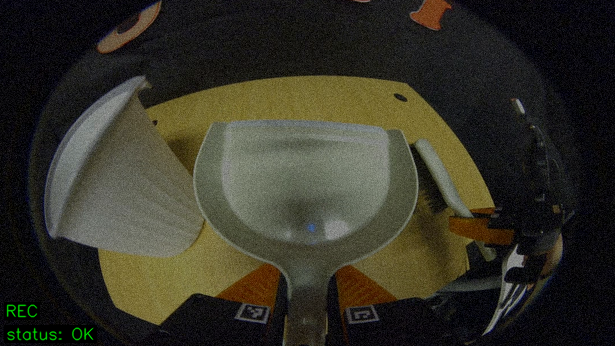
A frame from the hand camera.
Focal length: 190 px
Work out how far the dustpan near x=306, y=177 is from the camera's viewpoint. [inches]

7 inches.

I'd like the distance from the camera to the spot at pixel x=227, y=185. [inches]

6 inches.

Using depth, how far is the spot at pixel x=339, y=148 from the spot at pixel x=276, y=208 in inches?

3 inches.

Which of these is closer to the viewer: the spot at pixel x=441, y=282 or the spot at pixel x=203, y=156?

The spot at pixel x=203, y=156.

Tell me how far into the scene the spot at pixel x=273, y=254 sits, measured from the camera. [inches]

5 inches.

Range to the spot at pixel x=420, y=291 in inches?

7 inches.

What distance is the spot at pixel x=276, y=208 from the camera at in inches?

6 inches.

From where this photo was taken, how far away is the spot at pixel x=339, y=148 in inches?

7 inches.

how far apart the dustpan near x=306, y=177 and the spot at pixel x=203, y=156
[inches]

4 inches.

